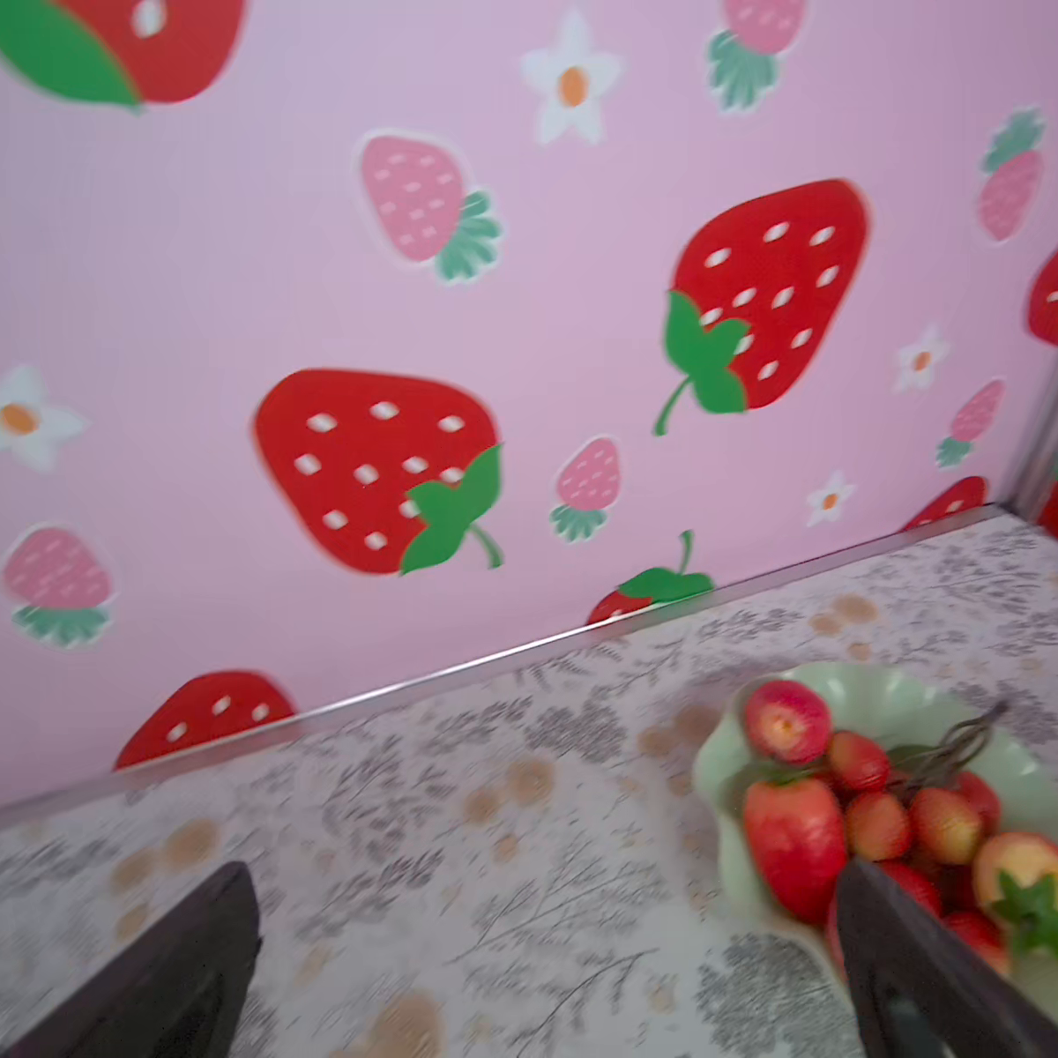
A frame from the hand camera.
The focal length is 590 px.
the paler strawberry located at x=437, y=222 grasp width (millimeters):
60
the paler strawberry located at x=437, y=222 camera distance (millimeters):
368
distance from camera to the pale green fruit bowl (millimeters):
463
